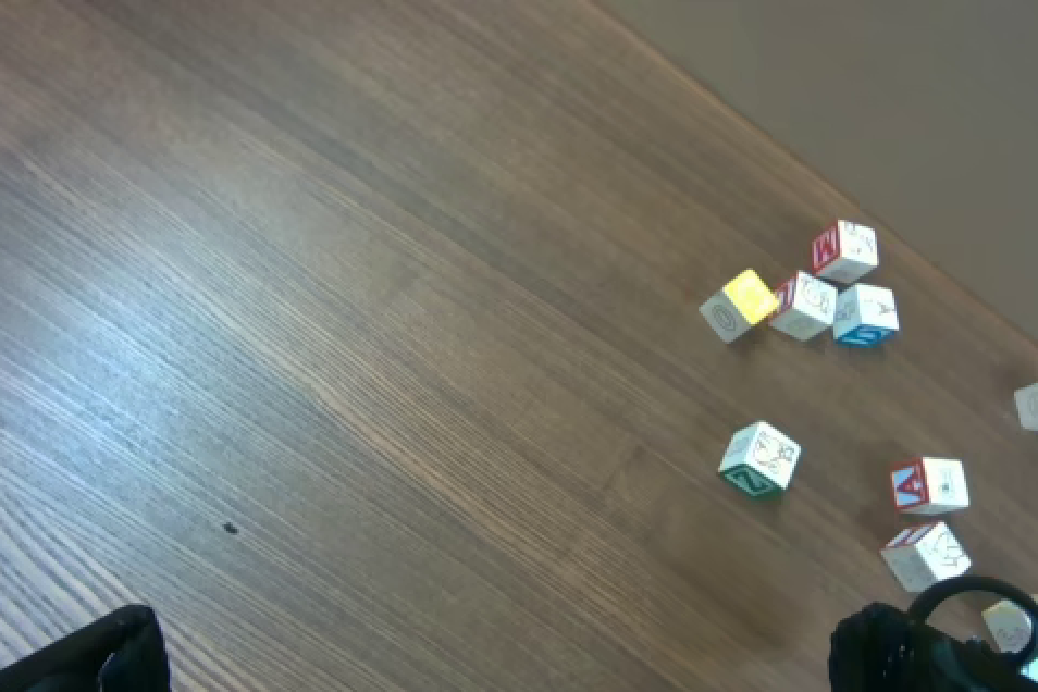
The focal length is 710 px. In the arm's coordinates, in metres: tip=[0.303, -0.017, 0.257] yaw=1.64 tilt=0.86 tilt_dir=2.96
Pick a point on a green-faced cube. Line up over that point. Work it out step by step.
Green-faced cube: pixel (764, 453)
Spot straight below the gripper: (352, 661)
Gap right in the picture ≈ 0.220 m
Gap up in the picture ≈ 0.114 m
Picture right, in the arm's axes = (cos(yaw), sin(yaw)) = (cos(1.64), sin(1.64)) = (-0.069, 0.998)
Picture up, in the arm's axes = (-sin(yaw), cos(yaw)) = (-0.998, -0.069)
Move = gap right * picture right + gap up * picture up = 0.220 * (-0.069, 0.998) + 0.114 * (-0.998, -0.069) = (-0.129, 0.212) m
Target = tip + move = (0.303, -0.017) + (-0.129, 0.212) = (0.174, 0.195) m
Length of the move = sqrt((-0.129)^2 + 0.212^2) = 0.248 m
Lined up already (within 0.02 m)? 0.248 >= 0.02, so no
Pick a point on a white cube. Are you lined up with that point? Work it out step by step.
White cube: pixel (925, 555)
Spot straight below the gripper: (352, 661)
Gap right in the picture ≈ 0.324 m
Gap up in the picture ≈ 0.061 m
Picture right, in the arm's axes = (cos(yaw), sin(yaw)) = (cos(1.64), sin(1.64)) = (-0.069, 0.998)
Picture up, in the arm's axes = (-sin(yaw), cos(yaw)) = (-0.998, -0.069)
Move = gap right * picture right + gap up * picture up = 0.324 * (-0.069, 0.998) + 0.061 * (-0.998, -0.069) = (-0.083, 0.319) m
Target = tip + move = (0.303, -0.017) + (-0.083, 0.319) = (0.220, 0.302) m
Length of the move = sqrt((-0.083)^2 + 0.319^2) = 0.330 m
Lined up (within 0.02 m)? 0.330 >= 0.02, so no
